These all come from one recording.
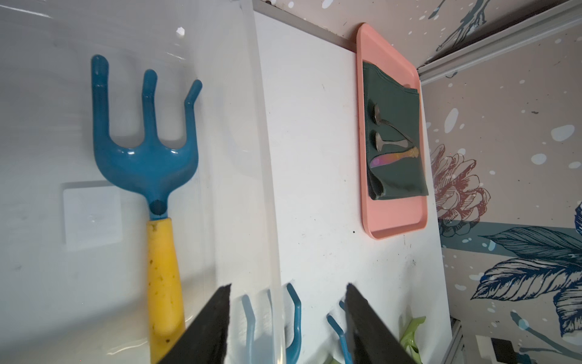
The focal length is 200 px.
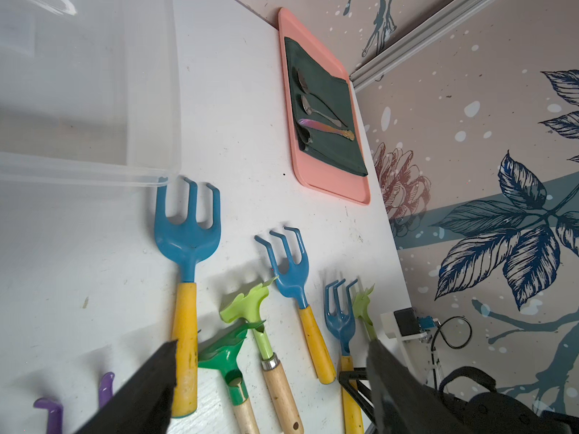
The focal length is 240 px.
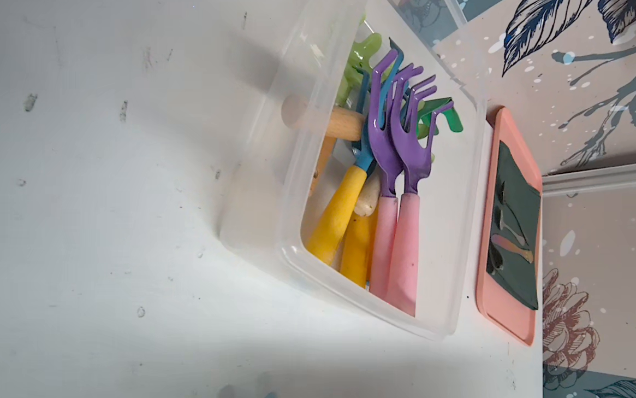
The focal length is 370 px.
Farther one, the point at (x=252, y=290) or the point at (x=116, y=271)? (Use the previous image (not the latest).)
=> the point at (x=252, y=290)
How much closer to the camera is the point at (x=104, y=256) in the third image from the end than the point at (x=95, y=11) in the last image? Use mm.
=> 87 mm
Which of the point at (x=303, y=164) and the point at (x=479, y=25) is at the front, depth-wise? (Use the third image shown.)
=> the point at (x=303, y=164)
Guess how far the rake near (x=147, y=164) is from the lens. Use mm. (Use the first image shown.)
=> ~162 mm
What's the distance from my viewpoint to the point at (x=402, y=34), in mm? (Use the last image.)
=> ~455 mm
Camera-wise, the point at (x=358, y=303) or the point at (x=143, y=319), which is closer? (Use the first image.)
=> the point at (x=358, y=303)
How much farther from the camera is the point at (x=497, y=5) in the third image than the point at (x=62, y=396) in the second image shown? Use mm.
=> 316 mm
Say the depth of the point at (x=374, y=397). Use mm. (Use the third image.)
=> ~356 mm
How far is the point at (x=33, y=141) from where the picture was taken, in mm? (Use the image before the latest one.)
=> ~177 mm
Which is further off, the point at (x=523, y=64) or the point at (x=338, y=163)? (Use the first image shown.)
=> the point at (x=523, y=64)
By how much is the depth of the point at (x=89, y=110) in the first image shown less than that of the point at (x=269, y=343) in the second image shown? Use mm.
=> 135 mm
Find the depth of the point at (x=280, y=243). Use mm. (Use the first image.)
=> ~250 mm
